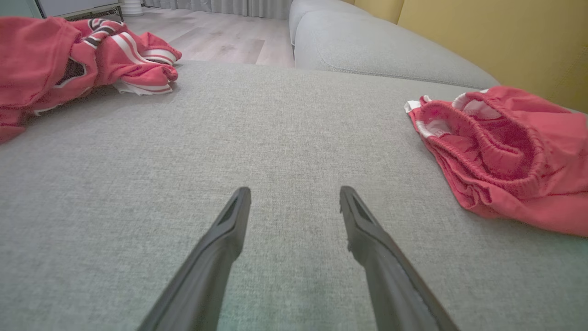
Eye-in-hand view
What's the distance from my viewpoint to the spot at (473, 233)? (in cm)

Around 14.9 cm.

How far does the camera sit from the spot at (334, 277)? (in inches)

Around 4.9 in.

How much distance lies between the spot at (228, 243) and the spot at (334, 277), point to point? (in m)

Around 0.073 m.

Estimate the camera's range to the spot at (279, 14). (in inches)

Around 120.3 in.

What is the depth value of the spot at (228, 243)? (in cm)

Around 7.5 cm.

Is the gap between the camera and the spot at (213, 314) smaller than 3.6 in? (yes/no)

Yes.

